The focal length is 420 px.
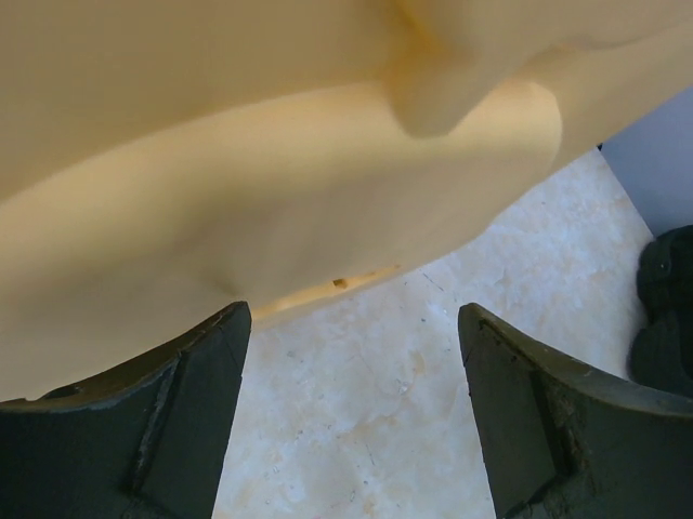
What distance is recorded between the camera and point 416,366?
35.2 centimetres

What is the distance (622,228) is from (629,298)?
0.10 metres

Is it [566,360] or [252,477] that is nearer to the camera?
[566,360]

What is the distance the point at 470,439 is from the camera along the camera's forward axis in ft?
1.14

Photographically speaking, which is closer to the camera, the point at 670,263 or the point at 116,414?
the point at 116,414

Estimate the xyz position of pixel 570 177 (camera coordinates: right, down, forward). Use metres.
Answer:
(0.277, -0.105, 0.534)

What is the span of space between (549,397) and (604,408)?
1.8cm

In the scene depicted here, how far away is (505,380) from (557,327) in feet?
1.23

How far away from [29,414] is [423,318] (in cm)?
33.8

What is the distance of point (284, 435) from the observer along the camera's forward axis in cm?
29.2

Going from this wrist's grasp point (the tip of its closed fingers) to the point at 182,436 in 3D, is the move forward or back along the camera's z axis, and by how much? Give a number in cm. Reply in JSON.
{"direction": "back", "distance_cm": 5.6}

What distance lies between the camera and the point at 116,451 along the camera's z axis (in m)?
0.07

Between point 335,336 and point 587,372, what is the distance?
10.12 inches

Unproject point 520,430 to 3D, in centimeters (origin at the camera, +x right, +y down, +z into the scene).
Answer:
(3.7, 3.8, 9.3)

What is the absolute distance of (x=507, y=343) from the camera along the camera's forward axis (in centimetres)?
10.3

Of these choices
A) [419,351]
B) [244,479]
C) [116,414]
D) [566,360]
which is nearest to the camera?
[116,414]

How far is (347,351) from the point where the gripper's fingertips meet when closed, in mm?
190

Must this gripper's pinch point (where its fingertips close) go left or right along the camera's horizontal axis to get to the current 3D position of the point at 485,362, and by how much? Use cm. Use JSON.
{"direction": "right", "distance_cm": 3.6}

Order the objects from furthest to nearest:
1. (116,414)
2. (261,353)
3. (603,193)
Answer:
(603,193) → (261,353) → (116,414)

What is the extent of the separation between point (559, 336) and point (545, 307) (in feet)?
0.11

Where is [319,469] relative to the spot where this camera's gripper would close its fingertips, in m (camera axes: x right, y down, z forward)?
(-0.023, 0.127, 0.143)

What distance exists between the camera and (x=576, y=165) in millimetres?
550

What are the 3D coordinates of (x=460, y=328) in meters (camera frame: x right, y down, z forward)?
(0.038, 0.024, 0.146)

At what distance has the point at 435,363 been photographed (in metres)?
0.36

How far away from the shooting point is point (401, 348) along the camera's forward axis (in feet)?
1.15

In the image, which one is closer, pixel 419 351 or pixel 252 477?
pixel 252 477

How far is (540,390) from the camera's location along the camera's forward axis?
0.08m
